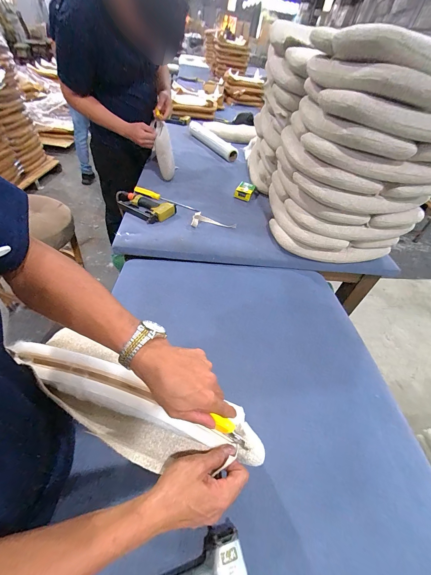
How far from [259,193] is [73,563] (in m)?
1.31

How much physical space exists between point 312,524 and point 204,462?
1.053 ft

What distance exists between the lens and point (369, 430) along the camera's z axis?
0.59 m

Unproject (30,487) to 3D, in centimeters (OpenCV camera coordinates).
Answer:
(-24.4, 26.4, 34.1)

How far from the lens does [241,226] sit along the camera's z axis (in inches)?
41.53

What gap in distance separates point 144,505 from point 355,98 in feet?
2.71

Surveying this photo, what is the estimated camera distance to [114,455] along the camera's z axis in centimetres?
48.4

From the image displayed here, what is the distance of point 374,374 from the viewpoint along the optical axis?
2.251ft

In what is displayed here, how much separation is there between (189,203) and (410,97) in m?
0.79

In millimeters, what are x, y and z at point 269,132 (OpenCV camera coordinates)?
(254, -727, 1207)

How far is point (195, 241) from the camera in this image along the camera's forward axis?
37.98 inches

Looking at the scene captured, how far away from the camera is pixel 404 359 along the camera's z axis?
1.66 metres

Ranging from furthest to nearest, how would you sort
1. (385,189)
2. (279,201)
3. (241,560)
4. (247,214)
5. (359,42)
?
1. (247,214)
2. (279,201)
3. (385,189)
4. (359,42)
5. (241,560)

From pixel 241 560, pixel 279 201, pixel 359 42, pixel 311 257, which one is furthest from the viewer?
pixel 279 201

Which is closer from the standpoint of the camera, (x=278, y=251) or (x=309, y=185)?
(x=309, y=185)

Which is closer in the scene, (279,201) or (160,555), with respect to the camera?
(160,555)

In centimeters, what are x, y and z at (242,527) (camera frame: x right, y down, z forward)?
(4.6, 40.8, 43.8)

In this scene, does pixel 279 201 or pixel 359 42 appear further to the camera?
pixel 279 201

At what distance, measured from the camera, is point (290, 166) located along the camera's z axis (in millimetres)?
894

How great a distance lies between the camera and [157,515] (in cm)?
27.5

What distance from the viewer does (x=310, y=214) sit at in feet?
2.76

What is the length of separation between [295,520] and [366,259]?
842 mm

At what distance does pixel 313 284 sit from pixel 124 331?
29.63 inches
